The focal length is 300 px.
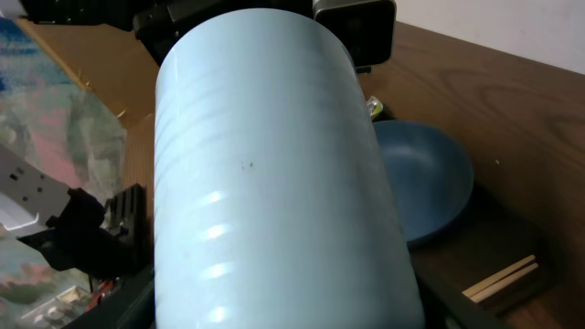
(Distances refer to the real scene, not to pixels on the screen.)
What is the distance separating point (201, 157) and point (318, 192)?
0.104 ft

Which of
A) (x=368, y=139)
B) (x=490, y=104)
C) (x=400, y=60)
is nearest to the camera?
(x=368, y=139)

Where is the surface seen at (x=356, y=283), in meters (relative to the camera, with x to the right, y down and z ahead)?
(0.015, 0.027, 0.065)

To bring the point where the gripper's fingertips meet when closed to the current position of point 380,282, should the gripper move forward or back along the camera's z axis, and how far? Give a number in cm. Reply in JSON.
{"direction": "back", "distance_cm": 2.7}

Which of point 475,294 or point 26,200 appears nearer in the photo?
point 475,294

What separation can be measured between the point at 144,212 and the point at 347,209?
597 millimetres

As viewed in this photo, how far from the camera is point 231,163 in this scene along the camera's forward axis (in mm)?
74

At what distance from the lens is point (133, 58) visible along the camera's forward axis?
800mm

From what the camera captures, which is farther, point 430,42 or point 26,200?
point 430,42

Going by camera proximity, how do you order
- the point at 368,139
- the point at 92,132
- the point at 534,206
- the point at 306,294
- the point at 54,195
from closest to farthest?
the point at 306,294 → the point at 368,139 → the point at 534,206 → the point at 54,195 → the point at 92,132

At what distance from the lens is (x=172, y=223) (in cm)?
7.7

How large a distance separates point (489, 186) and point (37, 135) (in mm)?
1066

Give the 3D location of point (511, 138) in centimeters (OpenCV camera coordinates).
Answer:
(30.4, -3.4, 40.3)

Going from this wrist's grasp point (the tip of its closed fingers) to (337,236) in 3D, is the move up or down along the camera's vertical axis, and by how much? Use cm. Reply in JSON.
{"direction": "up", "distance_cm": 1.8}

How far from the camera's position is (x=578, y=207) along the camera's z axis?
12.44 inches

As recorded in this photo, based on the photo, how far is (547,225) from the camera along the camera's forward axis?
31.5 cm

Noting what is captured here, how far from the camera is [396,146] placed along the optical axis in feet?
1.433

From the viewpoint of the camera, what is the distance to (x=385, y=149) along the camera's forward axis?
0.445 meters

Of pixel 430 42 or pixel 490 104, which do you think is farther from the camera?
pixel 430 42

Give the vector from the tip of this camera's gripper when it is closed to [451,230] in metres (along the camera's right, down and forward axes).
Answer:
(0.190, 0.044, 0.251)

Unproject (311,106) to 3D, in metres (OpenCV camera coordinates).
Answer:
(0.006, -0.016, 0.081)

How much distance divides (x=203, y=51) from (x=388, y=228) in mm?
74

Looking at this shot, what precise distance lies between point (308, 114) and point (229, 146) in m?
0.023

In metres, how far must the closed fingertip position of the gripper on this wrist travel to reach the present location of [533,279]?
0.315

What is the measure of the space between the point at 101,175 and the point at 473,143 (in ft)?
3.351

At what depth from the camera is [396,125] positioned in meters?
0.427

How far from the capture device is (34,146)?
2.737 ft
